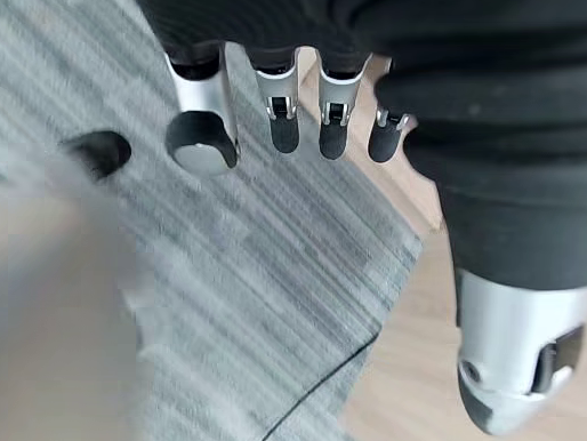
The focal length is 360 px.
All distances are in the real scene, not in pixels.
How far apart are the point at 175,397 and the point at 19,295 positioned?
0.516 metres

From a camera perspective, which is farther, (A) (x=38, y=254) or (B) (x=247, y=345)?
(B) (x=247, y=345)

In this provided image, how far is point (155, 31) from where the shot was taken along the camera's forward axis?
0.090 m

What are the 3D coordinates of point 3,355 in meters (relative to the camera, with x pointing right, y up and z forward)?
(-0.100, -0.047, 0.128)

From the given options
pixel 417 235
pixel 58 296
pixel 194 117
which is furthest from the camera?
pixel 417 235

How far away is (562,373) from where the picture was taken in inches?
2.85

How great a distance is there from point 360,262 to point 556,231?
0.680 metres

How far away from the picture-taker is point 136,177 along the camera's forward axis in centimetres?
60.9

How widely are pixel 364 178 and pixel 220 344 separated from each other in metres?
0.434

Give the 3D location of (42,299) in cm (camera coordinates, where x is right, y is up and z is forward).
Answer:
(-9.6, -3.1, 14.2)

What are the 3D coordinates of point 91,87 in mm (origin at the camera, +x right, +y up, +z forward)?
(-324, 214, 609)

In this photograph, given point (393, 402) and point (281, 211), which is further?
point (281, 211)

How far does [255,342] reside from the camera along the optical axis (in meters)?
0.631

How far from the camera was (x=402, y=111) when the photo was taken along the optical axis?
6.4cm

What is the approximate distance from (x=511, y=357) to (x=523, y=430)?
391mm

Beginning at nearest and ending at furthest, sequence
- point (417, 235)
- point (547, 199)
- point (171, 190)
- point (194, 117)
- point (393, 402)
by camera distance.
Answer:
point (547, 199), point (194, 117), point (393, 402), point (171, 190), point (417, 235)

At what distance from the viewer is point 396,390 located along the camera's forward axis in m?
0.545

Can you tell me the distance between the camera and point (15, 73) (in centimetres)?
57.6

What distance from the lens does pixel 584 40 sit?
1.71 inches

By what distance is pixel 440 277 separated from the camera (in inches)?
24.81

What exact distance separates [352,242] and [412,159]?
66.7 centimetres

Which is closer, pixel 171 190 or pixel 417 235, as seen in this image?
pixel 171 190

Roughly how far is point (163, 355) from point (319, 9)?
61.2 cm
